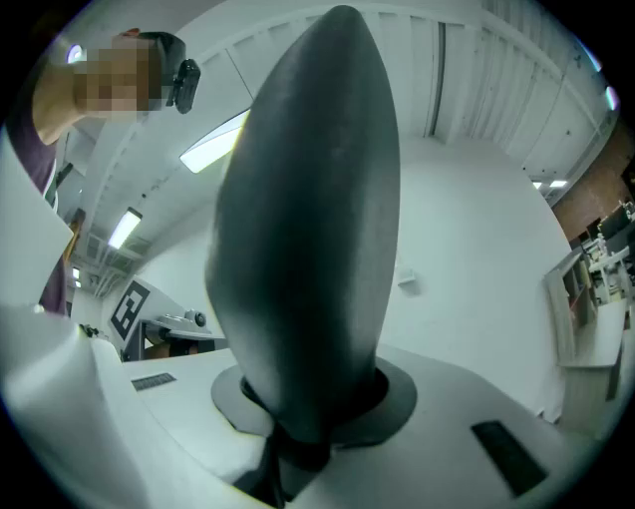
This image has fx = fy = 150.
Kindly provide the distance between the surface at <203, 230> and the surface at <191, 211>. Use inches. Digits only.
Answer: 16.9
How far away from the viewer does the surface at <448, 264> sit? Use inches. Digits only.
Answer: 25.5
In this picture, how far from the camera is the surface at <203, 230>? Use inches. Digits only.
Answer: 55.6
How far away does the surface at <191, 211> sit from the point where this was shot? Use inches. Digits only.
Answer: 59.7
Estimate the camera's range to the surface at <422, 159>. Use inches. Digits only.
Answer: 38.1
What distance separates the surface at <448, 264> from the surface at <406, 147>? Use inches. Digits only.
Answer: 43.5
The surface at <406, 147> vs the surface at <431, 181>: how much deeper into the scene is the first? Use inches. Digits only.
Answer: 7.7
